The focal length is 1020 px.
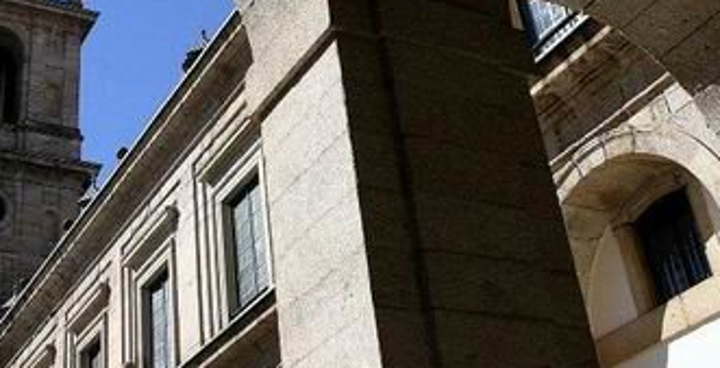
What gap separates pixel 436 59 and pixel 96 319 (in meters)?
17.7

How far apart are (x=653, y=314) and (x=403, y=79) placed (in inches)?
287

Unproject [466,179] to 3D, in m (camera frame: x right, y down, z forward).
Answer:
(0.44, -0.02, 4.21)

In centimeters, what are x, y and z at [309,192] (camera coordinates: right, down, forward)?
(-21, 4, 429)

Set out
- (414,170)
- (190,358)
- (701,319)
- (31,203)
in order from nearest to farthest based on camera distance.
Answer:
(414,170)
(701,319)
(190,358)
(31,203)

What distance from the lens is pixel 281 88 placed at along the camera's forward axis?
4.67 meters

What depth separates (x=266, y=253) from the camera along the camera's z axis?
49.1 feet

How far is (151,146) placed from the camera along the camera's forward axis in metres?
18.5

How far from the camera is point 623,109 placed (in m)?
10.8

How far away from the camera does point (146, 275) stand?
18.7 meters

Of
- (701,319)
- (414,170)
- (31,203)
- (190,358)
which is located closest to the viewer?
(414,170)

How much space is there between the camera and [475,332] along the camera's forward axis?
3.82 m

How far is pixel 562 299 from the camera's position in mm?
4144

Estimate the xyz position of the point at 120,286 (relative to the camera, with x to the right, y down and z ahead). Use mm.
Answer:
(-4599, 1961, 19657)

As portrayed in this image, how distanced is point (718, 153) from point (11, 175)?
973 inches

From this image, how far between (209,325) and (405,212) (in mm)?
12558

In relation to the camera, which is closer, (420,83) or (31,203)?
(420,83)

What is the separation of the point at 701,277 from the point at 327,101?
292 inches

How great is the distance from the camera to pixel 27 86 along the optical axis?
104ft

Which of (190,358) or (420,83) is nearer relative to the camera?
(420,83)

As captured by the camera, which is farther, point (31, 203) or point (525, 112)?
point (31, 203)

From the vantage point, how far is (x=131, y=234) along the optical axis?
19.7 meters

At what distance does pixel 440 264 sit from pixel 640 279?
7874mm
